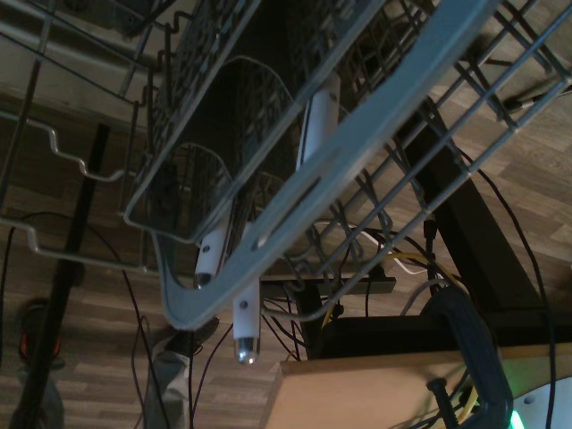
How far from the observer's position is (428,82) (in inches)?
6.24

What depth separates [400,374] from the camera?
1.573 feet

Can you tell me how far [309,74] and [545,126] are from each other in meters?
1.33

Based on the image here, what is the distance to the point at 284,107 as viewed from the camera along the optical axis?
0.26m

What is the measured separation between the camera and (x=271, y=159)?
1.026 ft

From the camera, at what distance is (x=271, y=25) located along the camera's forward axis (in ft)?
0.90

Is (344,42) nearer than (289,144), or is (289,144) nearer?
(344,42)

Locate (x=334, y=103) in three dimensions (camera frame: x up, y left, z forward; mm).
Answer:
(54, -19, 251)

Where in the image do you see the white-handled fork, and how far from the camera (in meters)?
(319, 119), 0.244 meters

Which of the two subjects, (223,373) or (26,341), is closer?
(26,341)

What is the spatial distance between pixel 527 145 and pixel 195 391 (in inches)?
60.46

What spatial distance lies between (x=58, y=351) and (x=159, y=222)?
151.8 cm

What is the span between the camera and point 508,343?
1.671 ft

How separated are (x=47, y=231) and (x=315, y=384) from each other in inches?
45.25

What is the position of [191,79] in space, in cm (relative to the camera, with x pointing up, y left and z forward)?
(7.2, 5.2, 27.7)

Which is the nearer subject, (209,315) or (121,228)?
(209,315)

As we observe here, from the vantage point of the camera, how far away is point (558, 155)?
1.49m

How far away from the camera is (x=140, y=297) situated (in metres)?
1.67
